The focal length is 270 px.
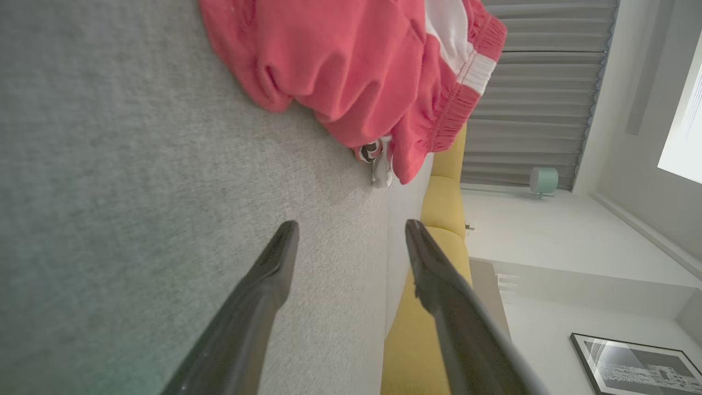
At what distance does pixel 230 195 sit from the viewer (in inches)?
5.30

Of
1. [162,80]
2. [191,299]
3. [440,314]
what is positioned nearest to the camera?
[440,314]

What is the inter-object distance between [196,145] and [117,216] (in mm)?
43

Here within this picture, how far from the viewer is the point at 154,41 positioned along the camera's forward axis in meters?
0.10

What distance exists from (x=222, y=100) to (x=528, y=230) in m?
2.54

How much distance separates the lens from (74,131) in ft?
0.25

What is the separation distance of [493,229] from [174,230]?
243.5 centimetres

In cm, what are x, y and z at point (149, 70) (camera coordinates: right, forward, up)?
(-7.4, 9.5, 5.1)

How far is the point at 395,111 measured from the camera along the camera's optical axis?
6.57 inches

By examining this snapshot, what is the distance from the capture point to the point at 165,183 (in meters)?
0.11

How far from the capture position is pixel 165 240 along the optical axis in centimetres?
10.8

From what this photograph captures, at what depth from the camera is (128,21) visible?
8.6 centimetres

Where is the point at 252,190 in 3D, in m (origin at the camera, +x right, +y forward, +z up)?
(-0.054, 0.145, 0.010)

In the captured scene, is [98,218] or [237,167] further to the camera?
[237,167]

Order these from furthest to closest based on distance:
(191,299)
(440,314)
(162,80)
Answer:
(191,299), (162,80), (440,314)

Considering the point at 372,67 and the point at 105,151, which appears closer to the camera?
the point at 105,151

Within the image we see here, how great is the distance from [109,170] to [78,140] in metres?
0.01

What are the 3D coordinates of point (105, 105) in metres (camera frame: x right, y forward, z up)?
(-0.080, 0.083, 0.034)

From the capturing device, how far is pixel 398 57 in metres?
0.15

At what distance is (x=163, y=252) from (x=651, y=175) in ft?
10.28

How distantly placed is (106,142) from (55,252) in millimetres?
37

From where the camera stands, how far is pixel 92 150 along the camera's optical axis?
0.08 metres

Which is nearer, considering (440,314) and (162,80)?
(440,314)
